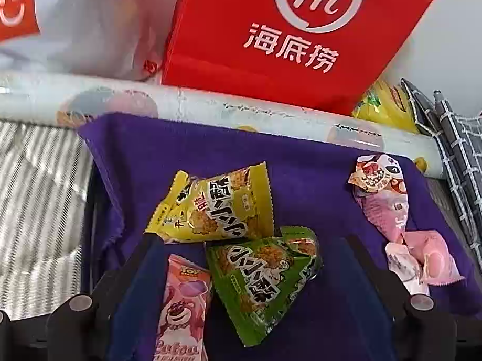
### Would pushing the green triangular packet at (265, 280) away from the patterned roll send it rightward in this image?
yes

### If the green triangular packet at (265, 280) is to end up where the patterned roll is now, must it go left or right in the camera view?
left

